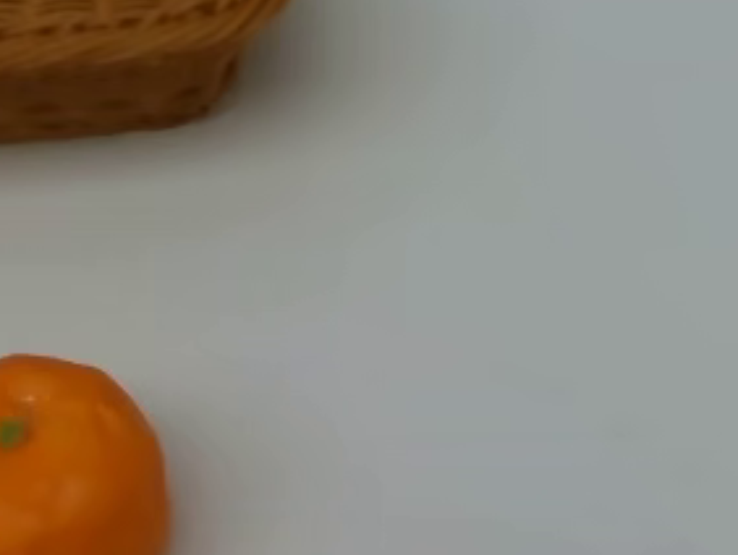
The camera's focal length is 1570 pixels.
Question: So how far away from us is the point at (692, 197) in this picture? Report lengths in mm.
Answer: 504

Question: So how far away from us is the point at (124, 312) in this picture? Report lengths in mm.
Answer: 490

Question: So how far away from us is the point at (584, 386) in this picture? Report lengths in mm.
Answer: 459

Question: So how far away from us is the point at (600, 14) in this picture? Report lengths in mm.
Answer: 566

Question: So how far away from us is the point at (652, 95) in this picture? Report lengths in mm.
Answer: 537

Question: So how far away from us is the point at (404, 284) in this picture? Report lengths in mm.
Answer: 489

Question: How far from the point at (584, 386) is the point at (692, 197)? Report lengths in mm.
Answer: 83

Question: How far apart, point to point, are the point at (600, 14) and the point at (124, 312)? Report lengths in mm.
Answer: 206

